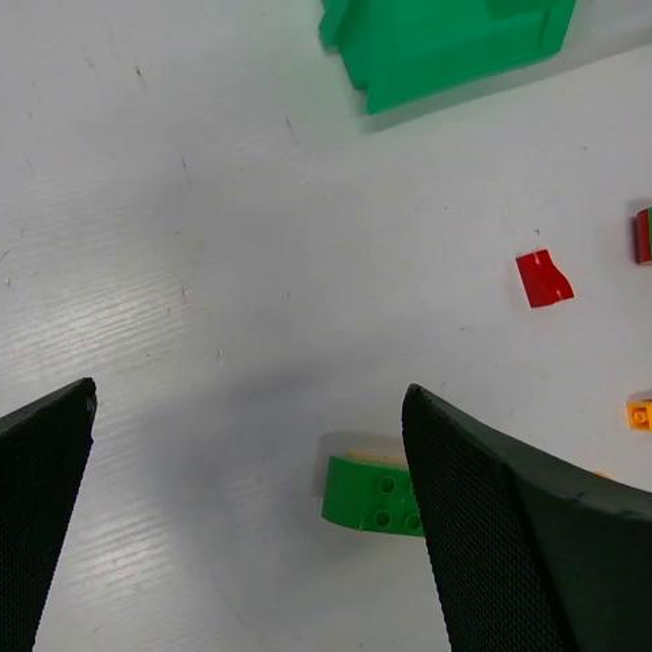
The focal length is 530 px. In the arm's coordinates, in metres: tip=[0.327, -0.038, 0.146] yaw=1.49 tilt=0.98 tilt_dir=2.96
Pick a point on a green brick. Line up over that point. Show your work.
Green brick: pixel (370, 496)
Where the gripper would land: (221, 386)
Error right in the image ≈ 0.070 m
Error up in the image ≈ -0.052 m
Image right, in the arm's axes = (cos(yaw), sin(yaw)) = (cos(1.49), sin(1.49)) = (0.081, 0.997)
Image up, in the arm's axes = (-sin(yaw), cos(yaw)) = (-0.997, 0.081)
Move = error right × image right + error up × image up = 0.070 × (0.081, 0.997) + (-0.052) × (-0.997, 0.081) = (0.058, 0.066) m
Target = tip + move = (0.327, -0.038) + (0.058, 0.066) = (0.385, 0.028) m
Length of the move = √(0.058² + 0.066²) = 0.088 m
Lined up already (within 0.02 m)? 0.088 ≥ 0.02, so no
